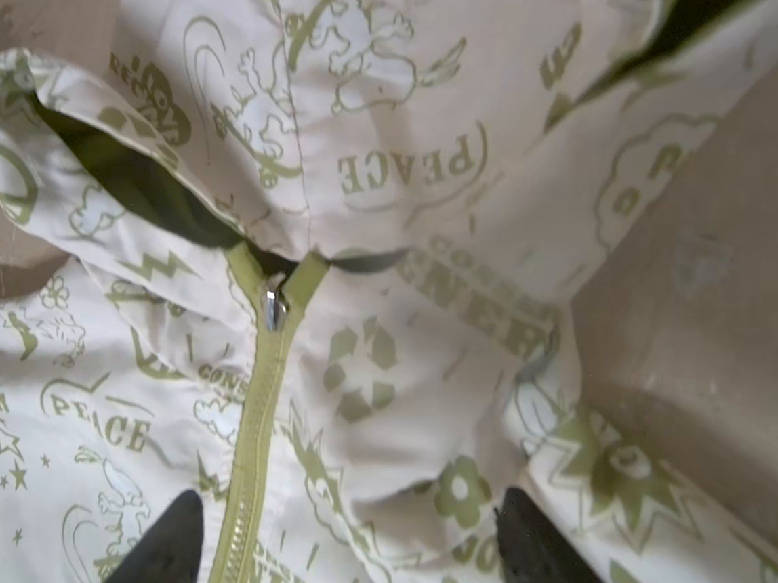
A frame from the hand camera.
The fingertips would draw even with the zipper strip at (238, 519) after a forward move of 2.4 inches.
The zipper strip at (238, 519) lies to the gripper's left.
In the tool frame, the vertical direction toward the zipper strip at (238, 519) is down.
